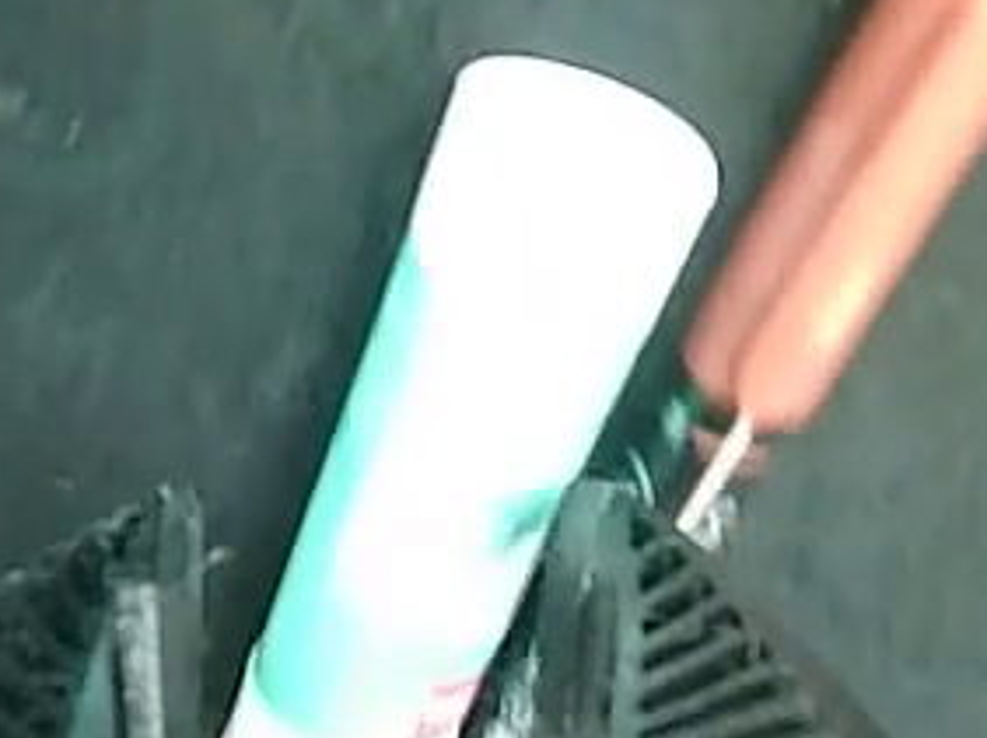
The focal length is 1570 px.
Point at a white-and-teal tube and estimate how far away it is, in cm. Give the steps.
Pixel: (470, 410)
Endpoints: (328, 452), (544, 545)
Size in pixels = sqrt((544 - 328)**2 + (545 - 452)**2) = 235 px
True size ~ 2.1 cm
Distance = focal length * true size / size in pixels = 1570 * 2.1 / 235 = 14.0 cm
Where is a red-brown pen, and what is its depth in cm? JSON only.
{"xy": [876, 187], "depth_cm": 12.8}
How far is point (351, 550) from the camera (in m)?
0.141
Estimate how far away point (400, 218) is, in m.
0.139
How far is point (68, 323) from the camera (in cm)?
14.4
